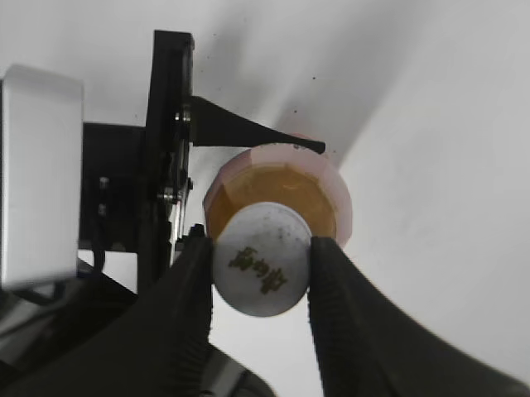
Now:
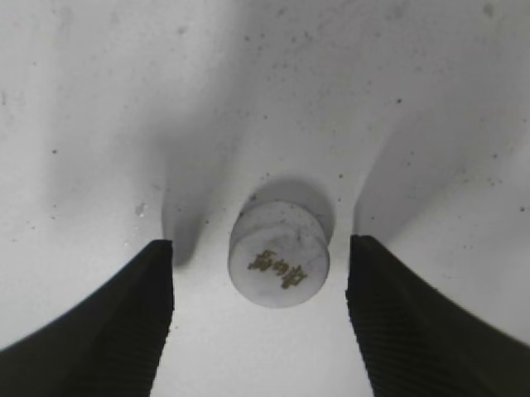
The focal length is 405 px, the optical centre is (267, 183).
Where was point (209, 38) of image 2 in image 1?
[444, 254]
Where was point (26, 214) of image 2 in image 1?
hidden
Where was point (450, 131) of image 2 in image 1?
[507, 306]
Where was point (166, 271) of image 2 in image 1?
on the gripper
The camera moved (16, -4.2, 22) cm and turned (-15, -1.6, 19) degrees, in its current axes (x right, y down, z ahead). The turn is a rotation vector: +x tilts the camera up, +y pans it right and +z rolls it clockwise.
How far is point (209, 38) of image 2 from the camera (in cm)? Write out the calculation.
Match in image 1: (444, 254)
Lens distortion: small
With the camera's turn undone = (444, 254) rotated by (15, 1.6, -19) degrees = (455, 85)
Disparity in x = 455 - 209 = 246 px
Pixels from centre = 455 - 267 = 188 px
Depth = (focal length * move right - pixels from centre * move ahead) / disparity = (405 * 16 - 188 * 22) / 246 = (6480 - 4136) / 246 = 2344 / 246 = 9.5 cm
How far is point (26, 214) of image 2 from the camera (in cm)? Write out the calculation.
Match in image 1: hidden, so can't triangulate
Estimated depth: about 11.9 cm
